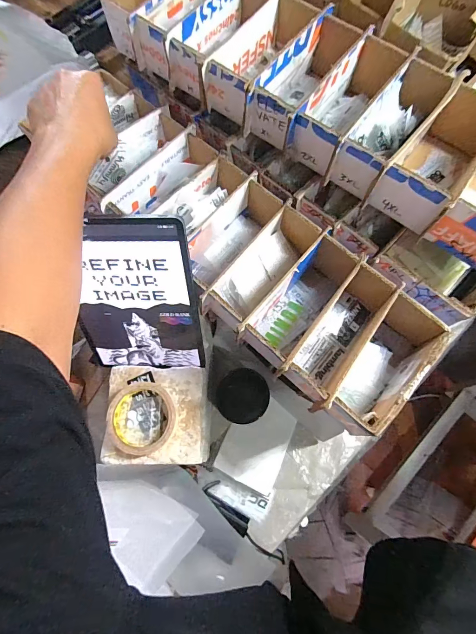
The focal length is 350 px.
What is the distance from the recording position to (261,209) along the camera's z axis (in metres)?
0.489

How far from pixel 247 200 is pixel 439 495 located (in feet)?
4.094

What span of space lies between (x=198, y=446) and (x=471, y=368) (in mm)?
1020

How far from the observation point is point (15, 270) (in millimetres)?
238

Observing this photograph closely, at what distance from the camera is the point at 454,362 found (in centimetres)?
116.1

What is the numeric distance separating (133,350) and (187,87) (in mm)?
385

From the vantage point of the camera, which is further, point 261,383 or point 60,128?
point 261,383

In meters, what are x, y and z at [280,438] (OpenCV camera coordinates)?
(0.070, 0.203, 0.576)

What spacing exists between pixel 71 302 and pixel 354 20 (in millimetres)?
538

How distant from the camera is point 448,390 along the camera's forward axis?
1196 millimetres

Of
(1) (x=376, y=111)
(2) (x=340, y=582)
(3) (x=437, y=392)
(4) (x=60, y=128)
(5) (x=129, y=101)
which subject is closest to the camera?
(4) (x=60, y=128)

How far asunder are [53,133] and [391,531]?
1.182m

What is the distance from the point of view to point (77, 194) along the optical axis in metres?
0.310

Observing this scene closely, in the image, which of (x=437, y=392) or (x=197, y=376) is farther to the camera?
(x=437, y=392)

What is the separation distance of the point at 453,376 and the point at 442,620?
3.078 ft

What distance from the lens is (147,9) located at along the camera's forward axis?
1.518 feet

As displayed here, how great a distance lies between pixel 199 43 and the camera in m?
0.488

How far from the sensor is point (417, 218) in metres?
0.402

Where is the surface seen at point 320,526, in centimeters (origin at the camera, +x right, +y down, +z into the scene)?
(28.1, 71.1, 117.3)

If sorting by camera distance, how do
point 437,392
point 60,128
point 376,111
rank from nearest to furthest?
point 60,128 → point 376,111 → point 437,392

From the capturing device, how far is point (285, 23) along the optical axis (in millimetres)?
492

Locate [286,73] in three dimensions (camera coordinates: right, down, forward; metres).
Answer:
(0.065, -0.328, 0.464)

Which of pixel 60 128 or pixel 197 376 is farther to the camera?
pixel 197 376
